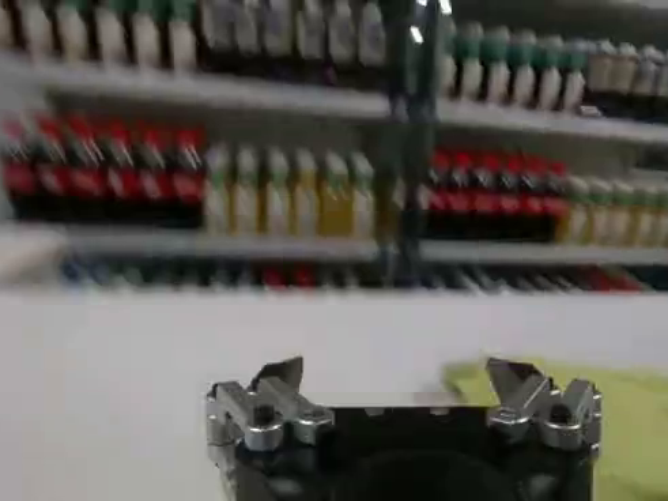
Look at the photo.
Out of the white table at column 85, row 381 and the surface at column 276, row 142, which one is the farther away?

The surface at column 276, row 142

Out of the surface at column 649, row 70 and the surface at column 427, row 370, which one is the farther away?

The surface at column 649, row 70

Out of the surface at column 313, row 60 and the surface at column 355, row 308, which one is the farther away?

The surface at column 313, row 60

